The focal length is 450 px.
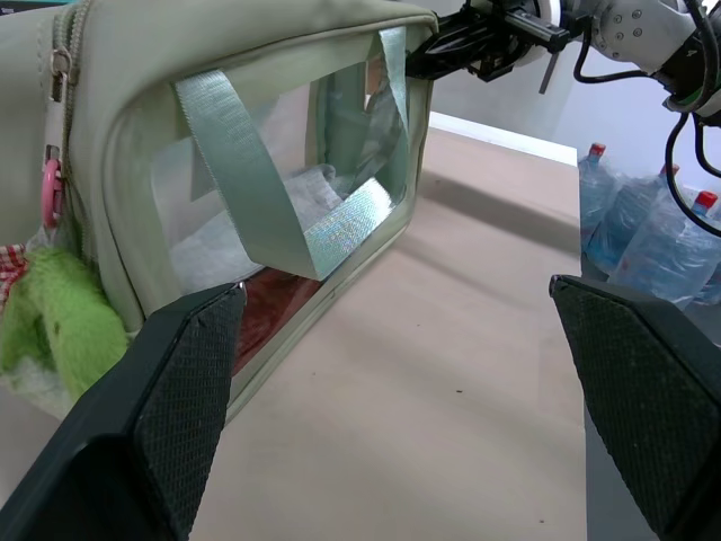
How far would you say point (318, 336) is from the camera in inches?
10.54

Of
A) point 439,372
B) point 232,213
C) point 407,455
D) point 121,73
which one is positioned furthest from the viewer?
point 439,372

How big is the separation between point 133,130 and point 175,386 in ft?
0.342

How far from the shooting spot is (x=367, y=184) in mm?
273

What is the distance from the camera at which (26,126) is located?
143 millimetres

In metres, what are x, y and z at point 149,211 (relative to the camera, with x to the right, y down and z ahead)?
(-0.072, -0.021, 0.150)

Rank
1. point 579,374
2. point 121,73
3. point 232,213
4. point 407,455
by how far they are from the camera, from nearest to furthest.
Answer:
point 579,374 < point 121,73 < point 232,213 < point 407,455

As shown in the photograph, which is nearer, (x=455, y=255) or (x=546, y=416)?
(x=546, y=416)

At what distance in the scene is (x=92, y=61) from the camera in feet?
0.450

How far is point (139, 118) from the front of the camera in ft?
0.456

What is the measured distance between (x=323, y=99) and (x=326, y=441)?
0.203 meters

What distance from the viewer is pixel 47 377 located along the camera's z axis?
6.01 inches

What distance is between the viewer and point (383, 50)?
244mm

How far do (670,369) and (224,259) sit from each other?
21.3 cm

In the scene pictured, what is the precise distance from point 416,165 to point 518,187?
0.701 ft

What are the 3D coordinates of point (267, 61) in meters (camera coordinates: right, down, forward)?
(-0.037, -0.084, 0.176)

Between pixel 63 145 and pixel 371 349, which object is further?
pixel 371 349

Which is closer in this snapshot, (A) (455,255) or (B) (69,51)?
(B) (69,51)

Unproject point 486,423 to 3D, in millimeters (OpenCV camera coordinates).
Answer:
(65, 79, 231)

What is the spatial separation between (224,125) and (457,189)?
1.186 feet

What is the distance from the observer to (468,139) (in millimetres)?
651

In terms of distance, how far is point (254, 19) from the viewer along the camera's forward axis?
0.162 m

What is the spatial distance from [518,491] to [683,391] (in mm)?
164
